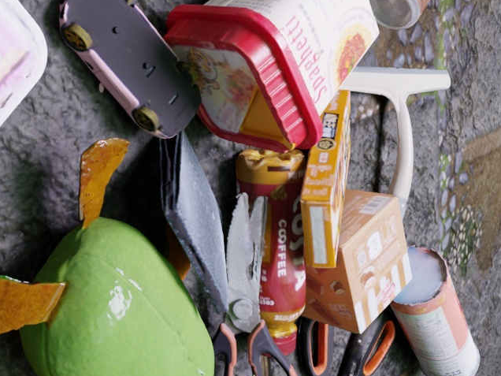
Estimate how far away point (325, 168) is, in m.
0.600
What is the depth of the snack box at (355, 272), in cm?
67.4
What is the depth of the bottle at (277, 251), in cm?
61.3
